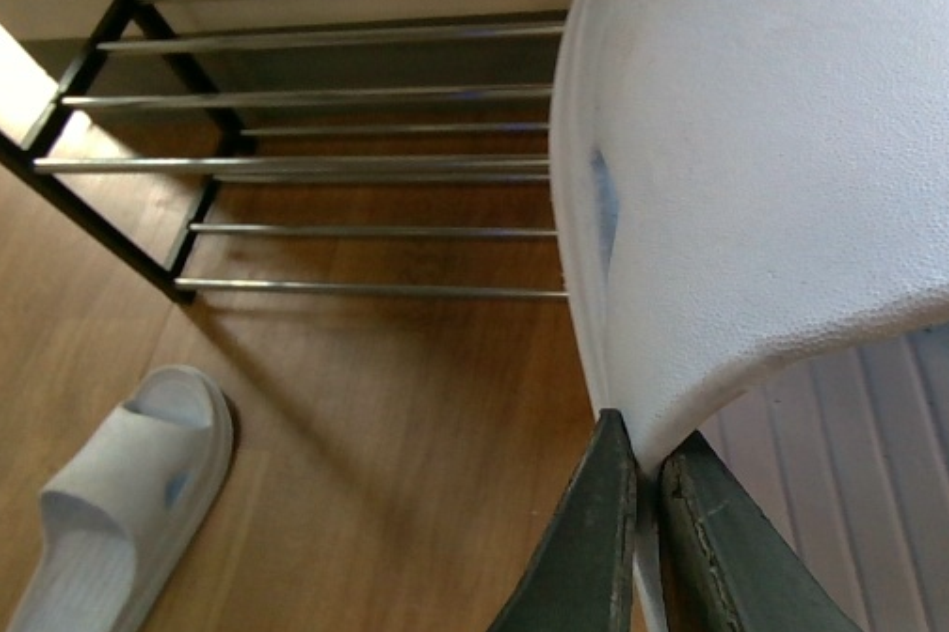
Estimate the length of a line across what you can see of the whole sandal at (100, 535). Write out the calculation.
True span ≈ 11.3 cm
Edge pixels: (40, 500), (170, 576)
Span in pixels = √((170 - 40)² + (576 - 500)²) = 151 px
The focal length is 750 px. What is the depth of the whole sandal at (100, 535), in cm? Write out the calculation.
Distance from the camera = focal length × true span / span in pixels = 750 × 11.3 / 151 = 56.1 cm
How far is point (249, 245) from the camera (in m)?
0.708
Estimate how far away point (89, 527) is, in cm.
56.7
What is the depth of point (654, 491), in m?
0.085
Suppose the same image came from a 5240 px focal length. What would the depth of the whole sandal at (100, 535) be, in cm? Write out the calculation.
Distance from the camera = focal length × true span / span in pixels = 5240 × 11.3 / 151 = 392.1 cm
